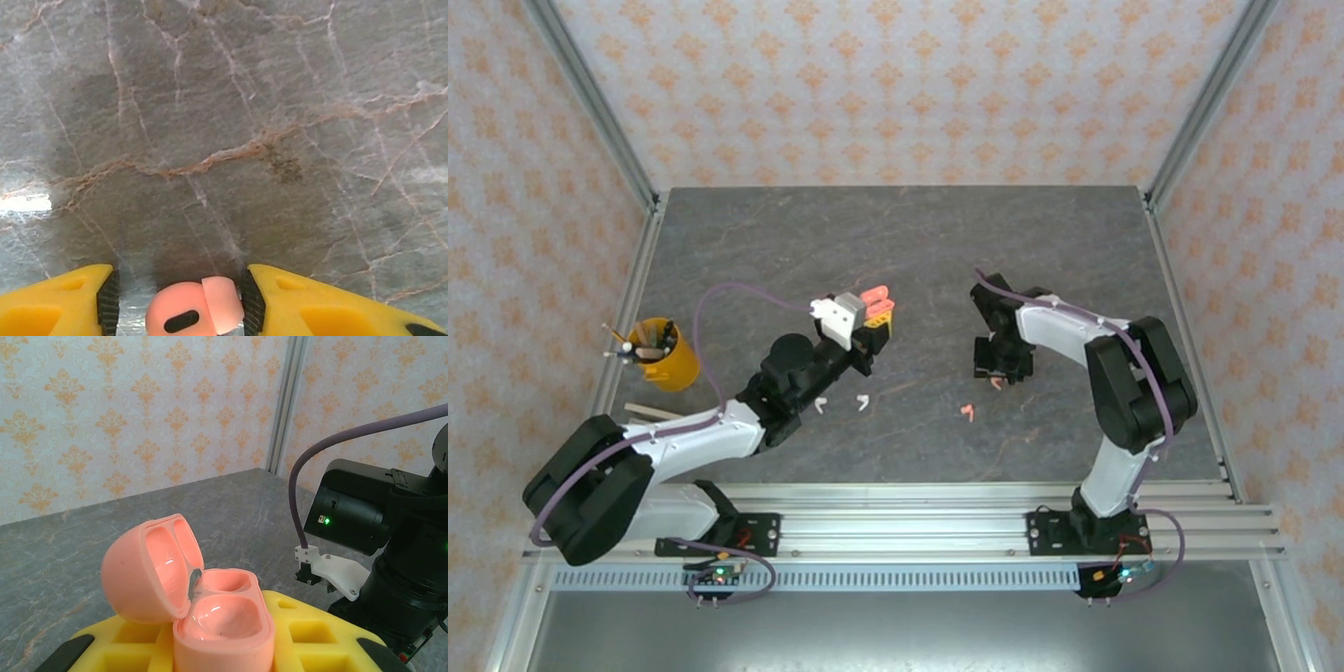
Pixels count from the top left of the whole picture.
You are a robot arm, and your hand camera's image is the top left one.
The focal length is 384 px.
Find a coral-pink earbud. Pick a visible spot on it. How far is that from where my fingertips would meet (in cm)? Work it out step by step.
Where the fingertips would meet: pixel (180, 281), depth ≈ 9.3 cm
Coral-pink earbud: pixel (190, 322), depth ≈ 8.5 cm
Forward = object depth − fingertip depth = 8.5 − 9.3 = -0.8 cm
Right of the fingertips ≈ 0.2 cm
Down from the fingertips ≈ 0.6 cm
Total distance = √(forward² + right² + down²) = √((-0.8)² + 0.2² + 0.6²) = 1.0 cm
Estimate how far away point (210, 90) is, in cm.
7.4
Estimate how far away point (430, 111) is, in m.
0.074
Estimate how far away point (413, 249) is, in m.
0.087
